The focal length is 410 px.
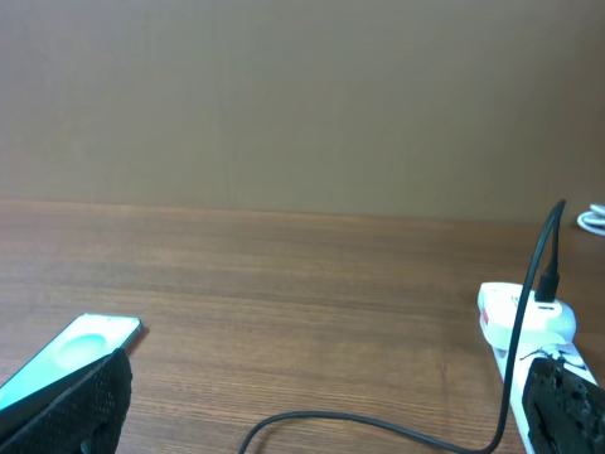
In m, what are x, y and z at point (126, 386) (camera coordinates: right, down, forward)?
(-0.040, 0.037, 0.096)

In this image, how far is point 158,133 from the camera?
0.63 m

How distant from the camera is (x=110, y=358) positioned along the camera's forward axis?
0.297 ft

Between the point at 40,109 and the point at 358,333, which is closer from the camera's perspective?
the point at 358,333

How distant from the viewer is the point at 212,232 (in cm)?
59.4

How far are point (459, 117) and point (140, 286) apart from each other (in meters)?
0.46

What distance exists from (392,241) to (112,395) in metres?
0.49

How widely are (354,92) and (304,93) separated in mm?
70

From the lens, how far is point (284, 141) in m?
0.61

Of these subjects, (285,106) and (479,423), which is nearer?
(479,423)

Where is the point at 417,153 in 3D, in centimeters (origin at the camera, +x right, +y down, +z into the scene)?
(16.8, -10.7, 58.2)

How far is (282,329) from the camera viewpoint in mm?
398

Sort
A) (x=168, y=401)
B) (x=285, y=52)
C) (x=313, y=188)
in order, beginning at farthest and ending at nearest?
(x=313, y=188) > (x=285, y=52) > (x=168, y=401)

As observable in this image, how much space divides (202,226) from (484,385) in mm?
432

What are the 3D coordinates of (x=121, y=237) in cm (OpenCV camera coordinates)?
(-25.0, 1.5, 58.3)

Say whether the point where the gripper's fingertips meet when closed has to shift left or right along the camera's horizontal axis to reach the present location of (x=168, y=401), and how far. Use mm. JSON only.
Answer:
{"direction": "left", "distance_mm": 110}

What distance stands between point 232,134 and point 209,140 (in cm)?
3.8

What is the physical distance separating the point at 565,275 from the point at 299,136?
1.290 feet

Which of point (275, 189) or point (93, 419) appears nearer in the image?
point (93, 419)

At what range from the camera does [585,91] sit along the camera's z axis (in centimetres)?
50.9

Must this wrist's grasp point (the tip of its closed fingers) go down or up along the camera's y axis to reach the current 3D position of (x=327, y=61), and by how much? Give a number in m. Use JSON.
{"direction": "up", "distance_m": 0.258}

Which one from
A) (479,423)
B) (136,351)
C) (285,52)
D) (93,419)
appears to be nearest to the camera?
(93,419)

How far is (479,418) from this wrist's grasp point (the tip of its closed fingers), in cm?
26.2

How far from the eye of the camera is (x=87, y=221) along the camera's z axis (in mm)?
639

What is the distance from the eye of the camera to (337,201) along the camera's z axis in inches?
25.01

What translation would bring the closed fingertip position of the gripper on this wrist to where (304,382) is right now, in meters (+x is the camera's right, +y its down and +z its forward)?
(-0.004, 0.093, 0.241)

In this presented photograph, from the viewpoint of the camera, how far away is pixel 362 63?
1.773 feet
